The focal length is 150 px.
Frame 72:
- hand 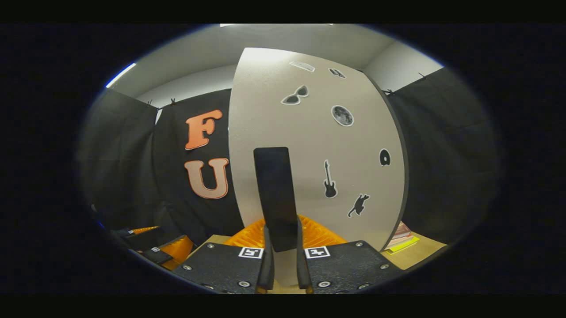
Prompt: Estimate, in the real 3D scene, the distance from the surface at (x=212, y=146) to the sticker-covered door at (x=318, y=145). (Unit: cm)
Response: 64.1 cm.

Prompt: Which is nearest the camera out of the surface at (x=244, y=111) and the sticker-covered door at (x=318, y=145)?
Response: The surface at (x=244, y=111).

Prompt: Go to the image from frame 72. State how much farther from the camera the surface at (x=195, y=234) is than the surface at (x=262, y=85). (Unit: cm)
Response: 46.8 cm.

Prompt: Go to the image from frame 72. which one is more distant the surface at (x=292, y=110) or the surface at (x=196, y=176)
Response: The surface at (x=196, y=176).

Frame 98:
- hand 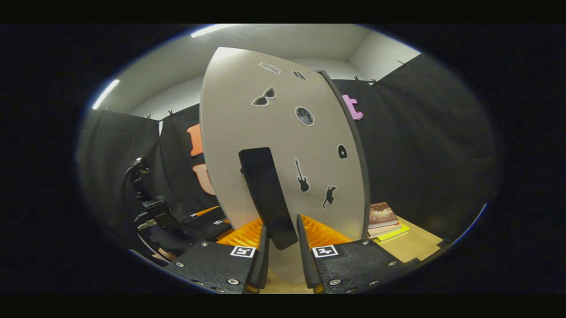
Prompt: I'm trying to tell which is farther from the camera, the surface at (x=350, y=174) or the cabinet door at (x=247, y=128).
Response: The surface at (x=350, y=174).

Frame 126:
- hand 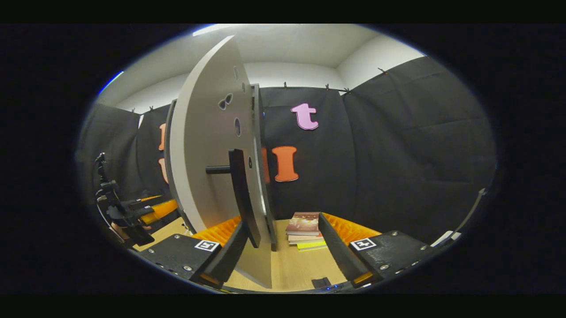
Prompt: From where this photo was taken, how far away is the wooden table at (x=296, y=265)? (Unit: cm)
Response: 48.5 cm.

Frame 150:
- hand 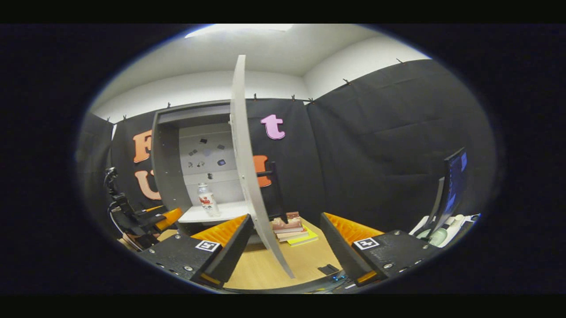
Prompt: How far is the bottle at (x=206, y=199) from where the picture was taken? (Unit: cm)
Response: 58.4 cm.

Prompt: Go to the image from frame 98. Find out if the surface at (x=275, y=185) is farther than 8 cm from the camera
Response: Yes.

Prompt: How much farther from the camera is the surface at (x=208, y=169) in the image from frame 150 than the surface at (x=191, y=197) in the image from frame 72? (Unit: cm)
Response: 20.9 cm.

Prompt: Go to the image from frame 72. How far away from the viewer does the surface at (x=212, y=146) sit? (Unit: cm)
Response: 66.0 cm.

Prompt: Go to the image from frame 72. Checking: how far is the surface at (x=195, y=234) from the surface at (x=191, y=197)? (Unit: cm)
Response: 28.5 cm.

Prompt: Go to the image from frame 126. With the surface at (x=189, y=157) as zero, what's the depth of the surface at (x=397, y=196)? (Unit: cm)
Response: 58.7 cm.

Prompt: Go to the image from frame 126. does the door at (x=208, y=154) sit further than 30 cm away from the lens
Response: No.

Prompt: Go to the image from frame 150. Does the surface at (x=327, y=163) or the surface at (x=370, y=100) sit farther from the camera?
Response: The surface at (x=327, y=163).

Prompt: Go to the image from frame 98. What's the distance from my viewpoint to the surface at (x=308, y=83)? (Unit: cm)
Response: 22.6 cm.

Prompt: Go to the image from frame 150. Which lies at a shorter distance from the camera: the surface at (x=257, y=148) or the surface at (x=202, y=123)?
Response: The surface at (x=202, y=123).

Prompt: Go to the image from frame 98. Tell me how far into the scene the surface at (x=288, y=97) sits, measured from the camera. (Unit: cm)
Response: 18.4 cm.

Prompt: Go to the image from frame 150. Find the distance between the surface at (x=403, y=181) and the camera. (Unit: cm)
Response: 65.7 cm.

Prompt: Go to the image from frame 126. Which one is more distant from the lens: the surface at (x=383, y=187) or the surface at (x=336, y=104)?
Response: The surface at (x=336, y=104).

